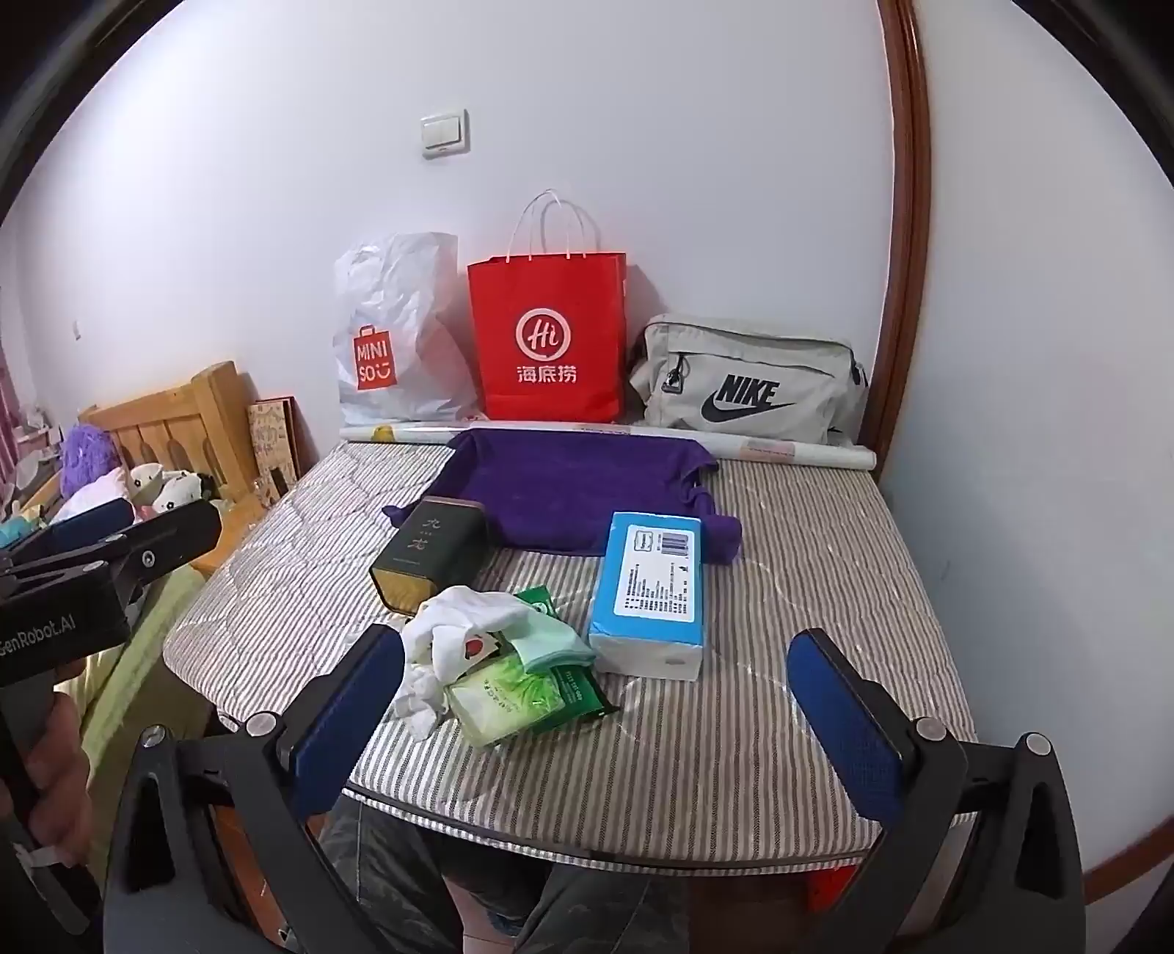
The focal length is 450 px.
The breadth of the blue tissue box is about nine centimetres.
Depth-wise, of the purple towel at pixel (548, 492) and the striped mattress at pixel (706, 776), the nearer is the striped mattress.
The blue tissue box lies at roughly thirty-four centimetres from the camera.
